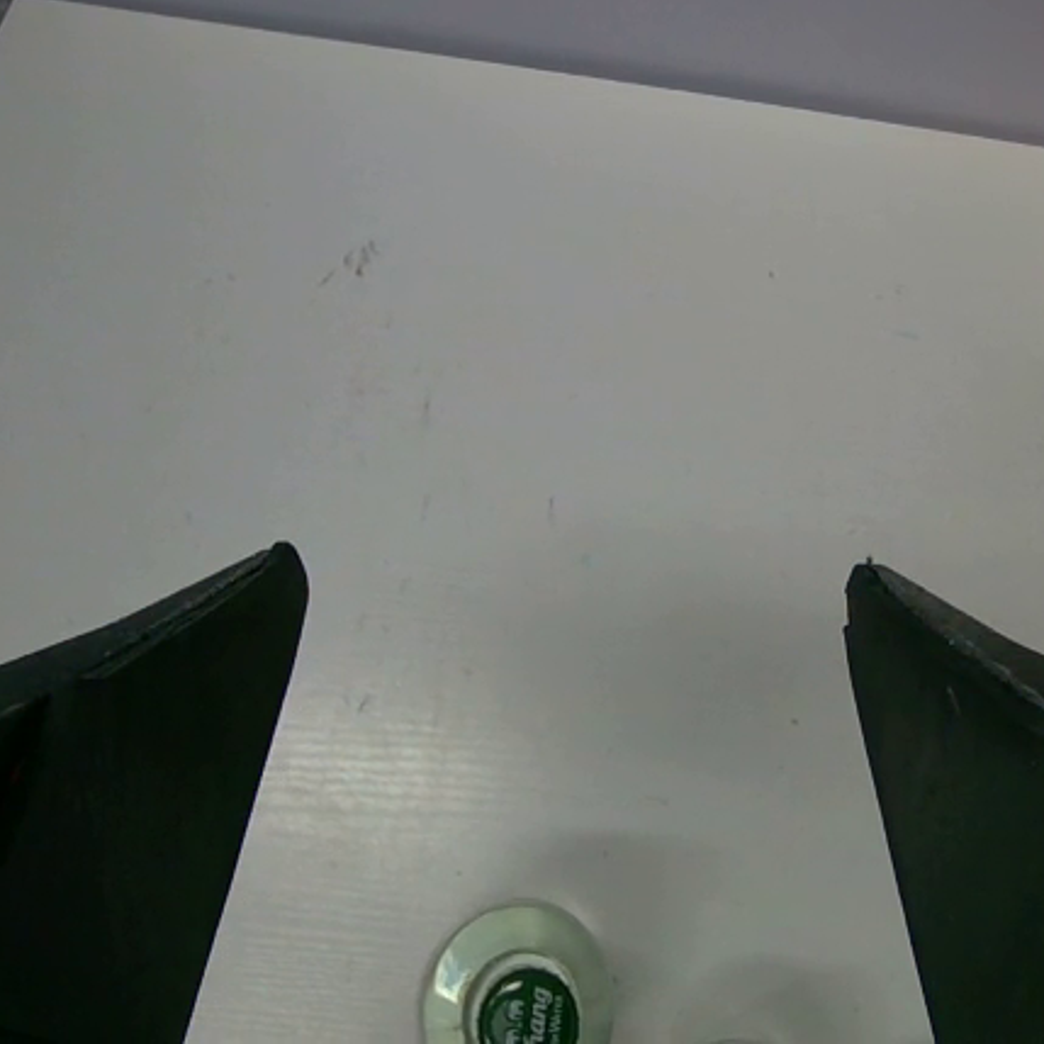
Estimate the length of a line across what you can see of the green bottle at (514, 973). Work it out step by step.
Actual span ≈ 5.5 cm
Opposite edges: (434, 973), (607, 973)
Span in pixels = 607 - 434 = 173 px
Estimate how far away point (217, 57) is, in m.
0.60
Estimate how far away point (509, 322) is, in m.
0.54
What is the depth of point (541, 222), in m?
0.58
